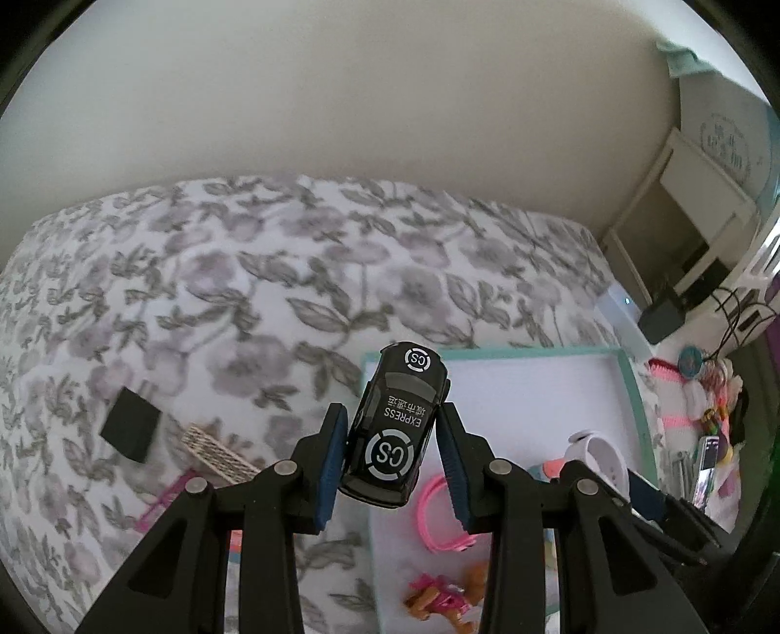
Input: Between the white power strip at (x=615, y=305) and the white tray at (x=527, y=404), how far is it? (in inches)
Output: ~8.2 inches
